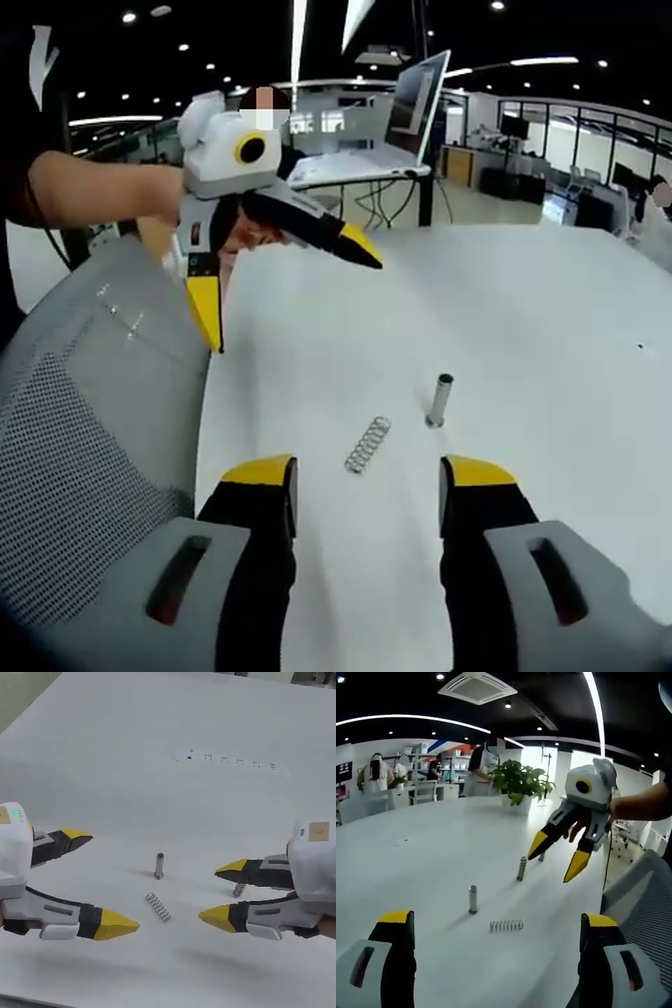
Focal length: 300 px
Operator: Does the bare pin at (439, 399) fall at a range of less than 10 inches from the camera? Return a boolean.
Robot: true
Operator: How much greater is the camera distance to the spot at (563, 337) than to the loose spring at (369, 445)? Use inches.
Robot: approx. 3.0 inches
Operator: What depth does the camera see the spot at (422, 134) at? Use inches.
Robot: approx. 16.7 inches
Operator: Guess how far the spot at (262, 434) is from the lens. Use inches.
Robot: approx. 9.6 inches
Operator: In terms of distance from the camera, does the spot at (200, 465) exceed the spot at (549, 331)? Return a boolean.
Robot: false
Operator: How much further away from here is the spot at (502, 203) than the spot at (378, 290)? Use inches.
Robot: approx. 130.6 inches
